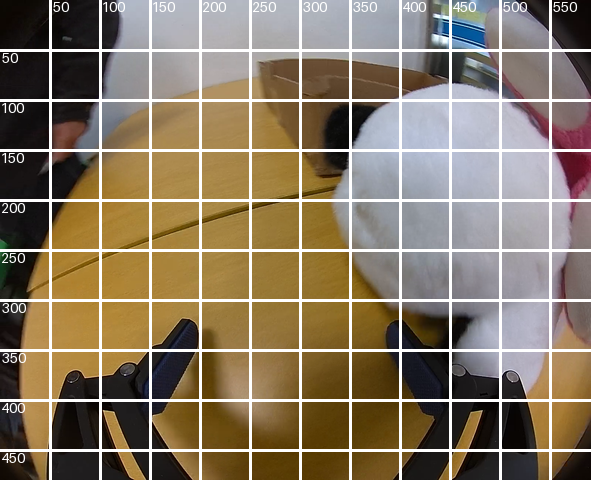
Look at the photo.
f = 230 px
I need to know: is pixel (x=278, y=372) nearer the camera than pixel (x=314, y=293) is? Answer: Yes.
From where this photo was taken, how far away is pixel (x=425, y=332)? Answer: 4.7 inches.
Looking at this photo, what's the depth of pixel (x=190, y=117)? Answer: 15.5 inches.
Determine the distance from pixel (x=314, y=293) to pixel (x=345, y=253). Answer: 1.6 inches.
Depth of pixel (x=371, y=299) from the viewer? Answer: 5.5 inches.
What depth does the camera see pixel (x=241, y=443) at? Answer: 3.3 inches.
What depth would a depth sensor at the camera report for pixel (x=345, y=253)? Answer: 6.4 inches.
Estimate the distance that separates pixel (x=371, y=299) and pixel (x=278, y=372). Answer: 2.9 inches.
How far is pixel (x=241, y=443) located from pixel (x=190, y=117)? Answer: 21.1 inches.
